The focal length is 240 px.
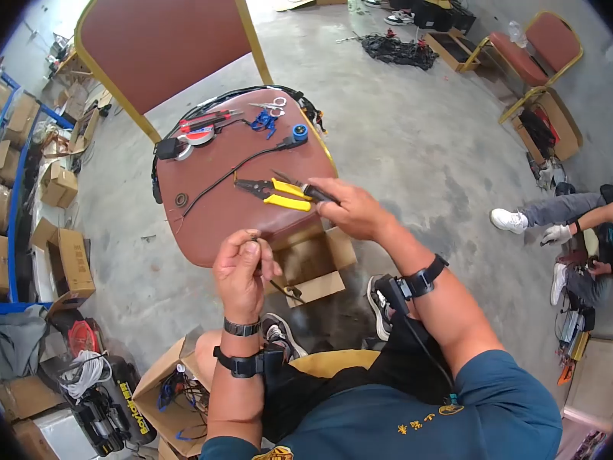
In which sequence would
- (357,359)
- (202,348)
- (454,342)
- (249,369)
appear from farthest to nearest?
(357,359) → (202,348) → (249,369) → (454,342)

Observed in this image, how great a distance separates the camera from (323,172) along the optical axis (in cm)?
48.0

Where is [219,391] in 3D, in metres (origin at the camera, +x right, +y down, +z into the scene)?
(-0.142, 0.256, 0.293)

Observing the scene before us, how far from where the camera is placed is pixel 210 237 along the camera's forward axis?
463mm

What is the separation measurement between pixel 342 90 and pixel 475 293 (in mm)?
1139

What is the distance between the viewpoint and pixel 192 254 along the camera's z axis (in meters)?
0.469

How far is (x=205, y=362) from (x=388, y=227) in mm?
399

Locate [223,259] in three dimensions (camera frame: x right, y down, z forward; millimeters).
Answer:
(-113, 40, 308)

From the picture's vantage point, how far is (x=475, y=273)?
0.833m

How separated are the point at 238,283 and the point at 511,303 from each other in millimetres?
1254

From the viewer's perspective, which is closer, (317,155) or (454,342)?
(454,342)

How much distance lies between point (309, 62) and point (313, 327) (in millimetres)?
1316

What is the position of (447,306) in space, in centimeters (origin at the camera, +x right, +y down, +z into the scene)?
(20.6, 11.2, 28.8)

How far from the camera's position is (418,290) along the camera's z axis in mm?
313

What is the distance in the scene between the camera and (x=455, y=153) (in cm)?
94.5

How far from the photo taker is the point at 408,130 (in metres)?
0.956

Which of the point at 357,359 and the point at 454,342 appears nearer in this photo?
the point at 454,342

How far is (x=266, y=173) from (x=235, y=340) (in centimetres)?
32.2

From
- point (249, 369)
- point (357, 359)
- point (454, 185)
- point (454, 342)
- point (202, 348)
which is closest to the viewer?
point (454, 342)

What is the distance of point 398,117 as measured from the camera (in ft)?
3.192

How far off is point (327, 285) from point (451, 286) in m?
0.482

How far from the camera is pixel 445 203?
904 millimetres

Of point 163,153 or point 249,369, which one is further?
point 163,153
